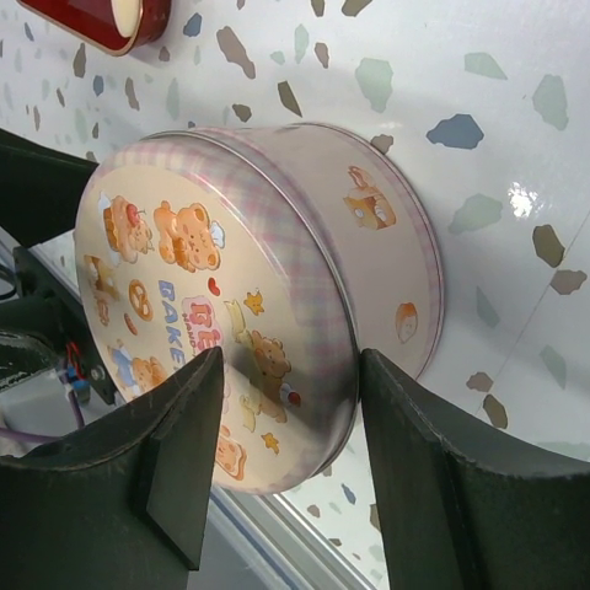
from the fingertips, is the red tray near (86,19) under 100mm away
no
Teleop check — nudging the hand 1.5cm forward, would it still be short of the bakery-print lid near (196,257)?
yes
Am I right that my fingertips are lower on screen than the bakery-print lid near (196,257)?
yes
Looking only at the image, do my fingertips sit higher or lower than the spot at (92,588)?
higher
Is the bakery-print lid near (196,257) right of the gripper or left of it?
left
